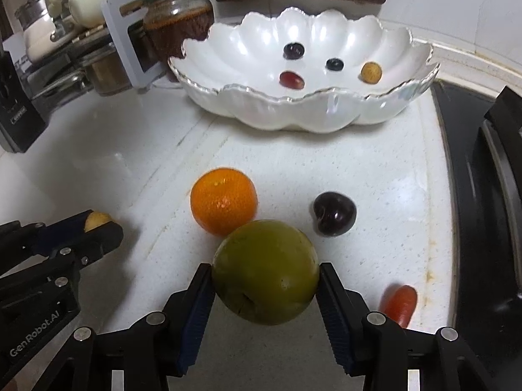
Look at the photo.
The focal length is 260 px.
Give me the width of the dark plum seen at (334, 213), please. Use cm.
2.7
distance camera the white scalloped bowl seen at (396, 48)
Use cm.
25.8
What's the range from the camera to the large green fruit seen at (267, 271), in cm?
9.7
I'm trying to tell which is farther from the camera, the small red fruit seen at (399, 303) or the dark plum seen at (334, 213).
dark plum
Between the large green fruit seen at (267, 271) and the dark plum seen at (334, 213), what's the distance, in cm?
7.3
